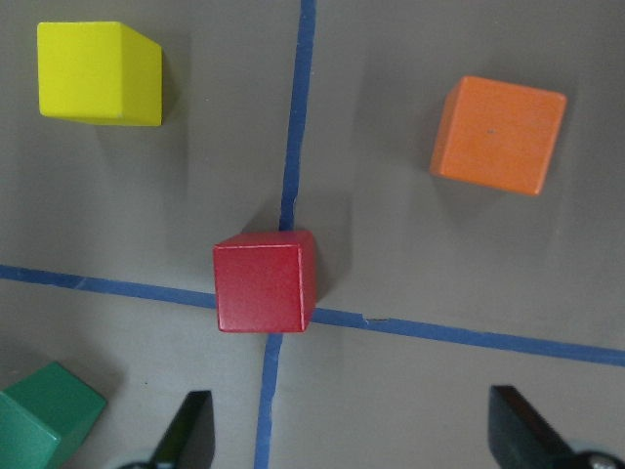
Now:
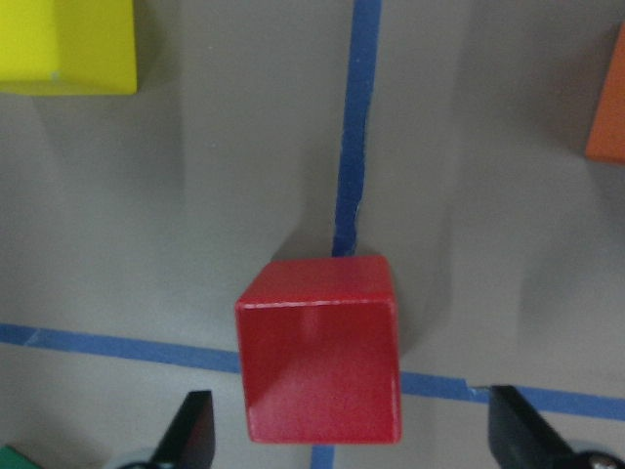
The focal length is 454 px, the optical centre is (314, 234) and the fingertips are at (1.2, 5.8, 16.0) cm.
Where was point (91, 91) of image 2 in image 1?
[131, 123]
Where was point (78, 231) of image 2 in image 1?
[117, 212]
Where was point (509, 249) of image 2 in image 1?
[387, 230]
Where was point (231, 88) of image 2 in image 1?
[219, 125]
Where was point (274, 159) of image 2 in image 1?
[244, 169]
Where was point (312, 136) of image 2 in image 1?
[268, 155]
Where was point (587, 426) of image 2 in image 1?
[440, 347]
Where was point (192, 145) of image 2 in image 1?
[194, 159]
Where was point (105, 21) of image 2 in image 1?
[146, 85]
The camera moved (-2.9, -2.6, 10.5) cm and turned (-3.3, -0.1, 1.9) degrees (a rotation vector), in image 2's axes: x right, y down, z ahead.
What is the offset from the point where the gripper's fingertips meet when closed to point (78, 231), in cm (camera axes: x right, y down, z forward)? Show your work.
Same point in image 1: (117, 212)
Lens distortion: small
With the camera's turn undone = (117, 212) rotated by (3.3, 0.1, -1.9) degrees = (116, 192)
Parallax in y = 192 - 231 = -39 px
Pixels from centre = 192 - 234 = -42 px
Depth = (focal length * move down - pixels from centre * move ahead) / parallax = (454 * (-2.6) - (-42) * 10.5) / (-39) = (-1180.4 - (-441)) / (-39) = -739.4 / (-39) = 19.0 cm
Right of the camera = (x - centre x) * depth / focal length = (78 - 314) * 19.0 / 454 = -9.9 cm
Down from the camera = (y - centre y) * depth / focal length = (231 - 234) * 19.0 / 454 = -0.1 cm
From the fingertips = (right, down, depth) - fingertips = (-9.9, -0.1, 19.0) - (1.2, 5.8, 16.0) = (-11.1, -5.9, 3.0) cm
Between the fingers? no
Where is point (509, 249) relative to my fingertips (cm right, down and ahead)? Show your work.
Same point in image 1: (387, 230)
Lens distortion: small
With the camera's turn undone = (387, 230) rotated by (3.3, 0.1, -1.9) degrees = (387, 201)
Parallax in x = 387 - 509 = -122 px
Pixels from centre = 387 - 314 = 73 px
Depth = (focal length * move right - pixels from centre * move ahead) / parallax = (454 * (-2.9) - 73 * 10.5) / (-122) = (-1316.6 - 766.5) / (-122) = -2083.1 / (-122) = 17.1 cm
Right of the camera = (x - centre x) * depth / focal length = (509 - 314) * 17.1 / 454 = 7.3 cm
Down from the camera = (y - centre y) * depth / focal length = (249 - 234) * 17.1 / 454 = 0.6 cm
From the fingertips = (right, down, depth) - fingertips = (7.3, 0.6, 17.1) - (1.2, 5.8, 16.0) = (6.1, -5.2, 1.1) cm
Between the fingers? no
